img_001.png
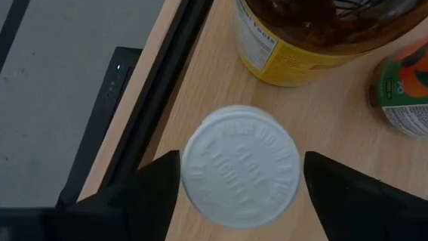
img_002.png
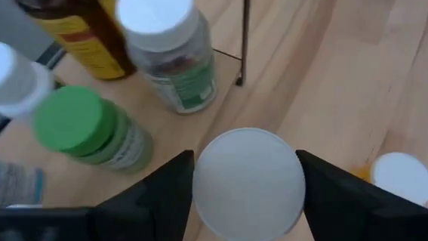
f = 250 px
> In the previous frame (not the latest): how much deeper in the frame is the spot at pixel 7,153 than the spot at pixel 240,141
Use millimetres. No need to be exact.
1062 mm.
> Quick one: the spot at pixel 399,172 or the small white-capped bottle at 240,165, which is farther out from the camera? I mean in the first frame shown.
The spot at pixel 399,172.
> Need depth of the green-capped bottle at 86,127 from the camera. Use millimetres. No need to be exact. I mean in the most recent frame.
150 mm.
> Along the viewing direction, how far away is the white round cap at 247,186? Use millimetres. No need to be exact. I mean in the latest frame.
96 mm.
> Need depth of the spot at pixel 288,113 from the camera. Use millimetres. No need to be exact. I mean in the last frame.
289 mm.
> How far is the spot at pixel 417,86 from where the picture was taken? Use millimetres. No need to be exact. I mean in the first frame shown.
127 mm.
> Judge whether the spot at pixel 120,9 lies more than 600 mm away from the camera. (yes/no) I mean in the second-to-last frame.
Yes.
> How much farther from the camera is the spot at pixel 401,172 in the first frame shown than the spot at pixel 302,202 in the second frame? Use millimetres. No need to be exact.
77 mm.
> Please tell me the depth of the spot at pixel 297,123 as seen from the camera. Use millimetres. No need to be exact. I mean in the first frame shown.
175 mm.
